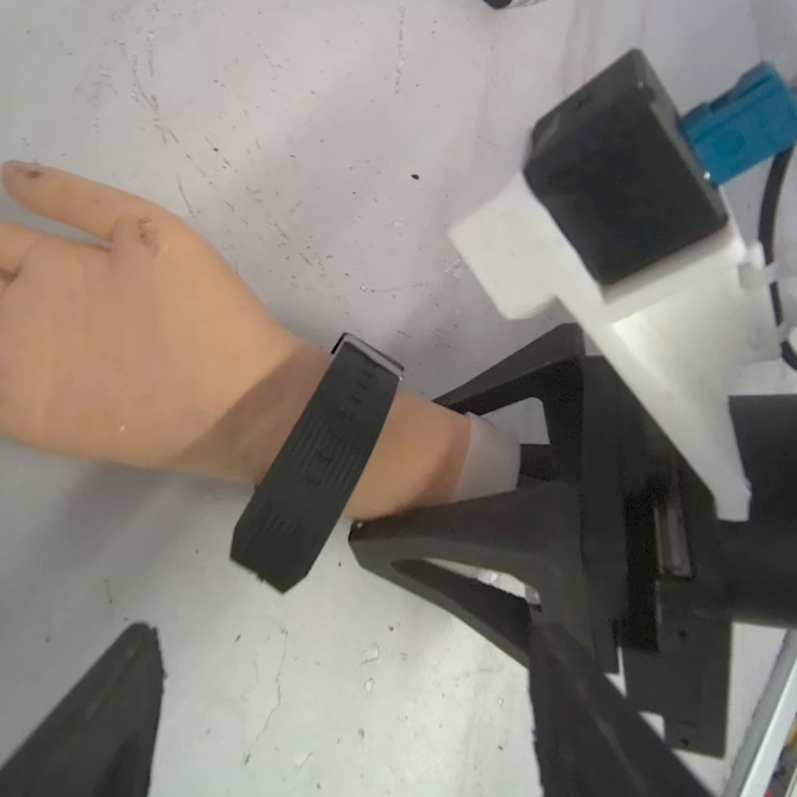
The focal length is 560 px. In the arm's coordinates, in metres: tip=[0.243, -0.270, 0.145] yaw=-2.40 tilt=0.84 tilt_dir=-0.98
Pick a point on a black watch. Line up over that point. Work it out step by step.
Black watch: pixel (317, 469)
Spot straight below the gripper: (295, 605)
Gap right in the picture: about -0.001 m
Gap up in the picture: about 0.037 m
Picture right, in the arm's axes = (cos(yaw), sin(yaw)) = (cos(-2.40), sin(-2.40)) = (-0.737, -0.675)
Picture up, in the arm's axes = (-sin(yaw), cos(yaw)) = (0.675, -0.737)
Move = gap right * picture right + gap up * picture up = -0.001 * (-0.737, -0.675) + 0.037 * (0.675, -0.737) = (0.026, -0.027) m
New position = tip + move = (0.243, -0.270) + (0.026, -0.027) = (0.269, -0.297) m
Length of the move = sqrt(0.026^2 + (-0.027)^2) = 0.037 m
Already lined up (within 0.02 m)? 0.037 >= 0.02, so no
